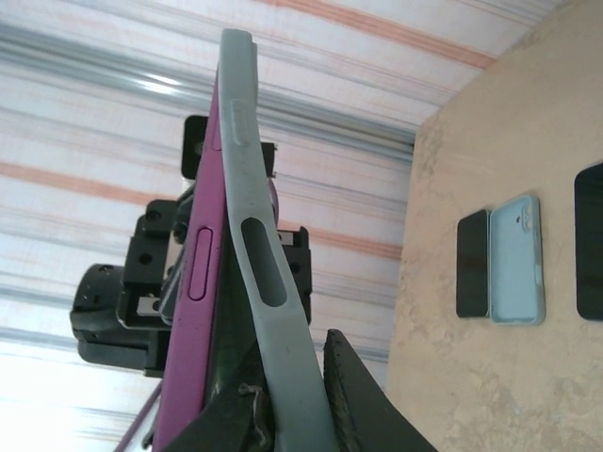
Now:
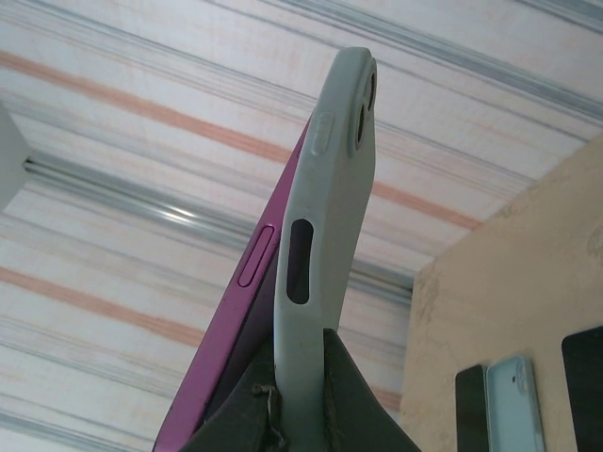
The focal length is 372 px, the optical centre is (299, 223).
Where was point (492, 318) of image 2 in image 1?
[499, 163]
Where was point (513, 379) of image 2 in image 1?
[518, 220]
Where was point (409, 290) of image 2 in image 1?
[410, 145]
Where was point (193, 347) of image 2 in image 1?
hidden
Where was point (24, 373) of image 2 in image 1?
[37, 257]
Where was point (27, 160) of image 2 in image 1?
out of view
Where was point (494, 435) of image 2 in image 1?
[493, 271]
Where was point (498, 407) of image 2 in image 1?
[500, 246]
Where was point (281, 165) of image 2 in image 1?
[263, 6]
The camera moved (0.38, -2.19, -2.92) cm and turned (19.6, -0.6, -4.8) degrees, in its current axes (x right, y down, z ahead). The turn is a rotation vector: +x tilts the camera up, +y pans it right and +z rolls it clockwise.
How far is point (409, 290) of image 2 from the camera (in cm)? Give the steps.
Match in image 1: (410, 145)
Lens distortion: small
Without the rotation = (410, 145) rotated by (-19.6, 0.6, 4.8) degrees = (414, 283)
Parallax in y = 283 - 290 = -7 px, too small to triangulate
Estimated depth ≈ 88.8 cm
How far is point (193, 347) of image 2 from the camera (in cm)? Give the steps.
Match in image 1: hidden, so can't triangulate
Estimated depth ≈ 75.9 cm
